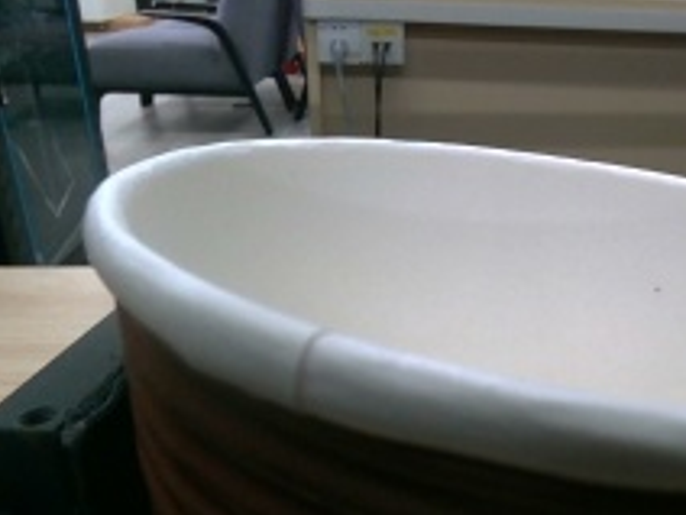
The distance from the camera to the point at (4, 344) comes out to 34.1 cm.
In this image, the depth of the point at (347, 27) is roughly 143.0 cm.
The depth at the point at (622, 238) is 13.5 cm.
